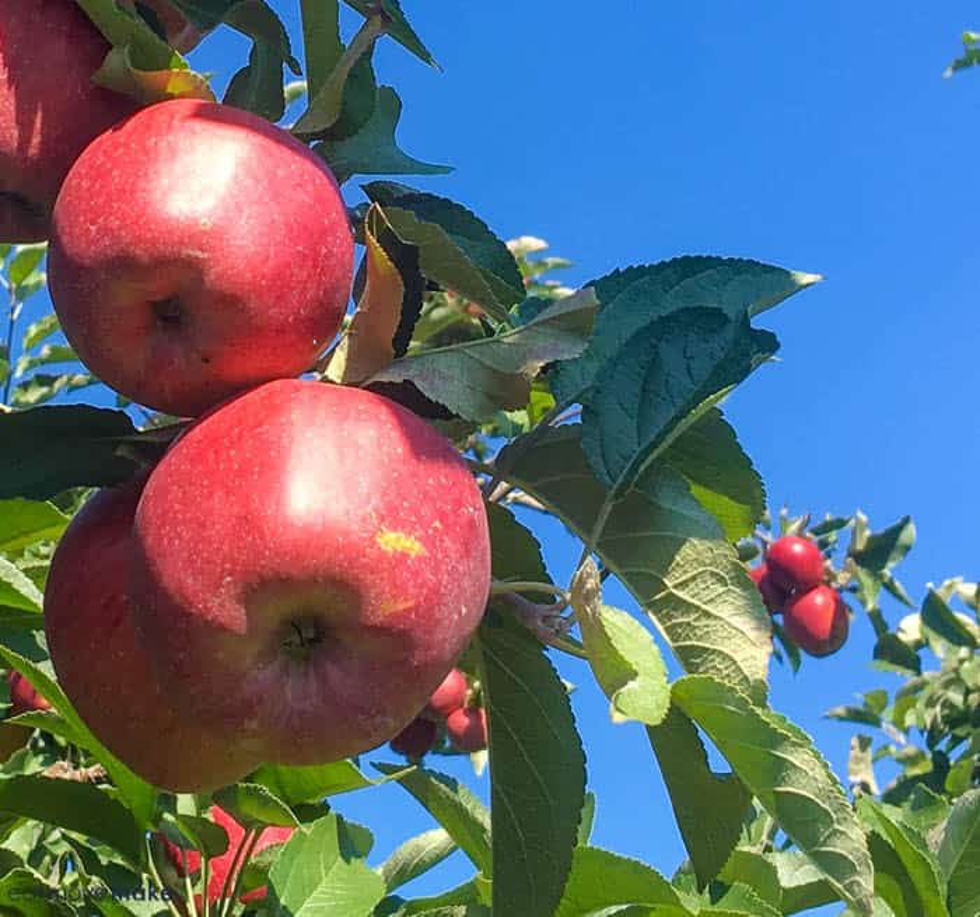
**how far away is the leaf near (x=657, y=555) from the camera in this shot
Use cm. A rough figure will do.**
47

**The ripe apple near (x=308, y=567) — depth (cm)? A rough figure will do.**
44

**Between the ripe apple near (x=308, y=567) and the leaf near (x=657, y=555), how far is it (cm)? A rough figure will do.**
8

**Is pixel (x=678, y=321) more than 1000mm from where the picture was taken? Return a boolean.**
false

